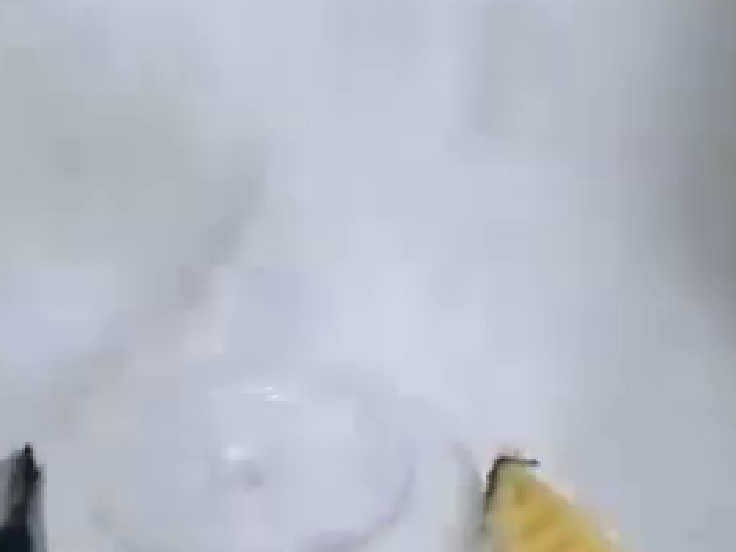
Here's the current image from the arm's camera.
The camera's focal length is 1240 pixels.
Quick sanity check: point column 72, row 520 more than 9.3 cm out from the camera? yes
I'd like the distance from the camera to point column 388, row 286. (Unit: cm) approximately 17.8 cm
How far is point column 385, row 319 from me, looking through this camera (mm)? approximately 178 mm
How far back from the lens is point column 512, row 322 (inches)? approximately 7.2 in
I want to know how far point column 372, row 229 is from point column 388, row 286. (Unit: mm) approximately 9 mm
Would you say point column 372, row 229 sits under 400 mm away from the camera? yes
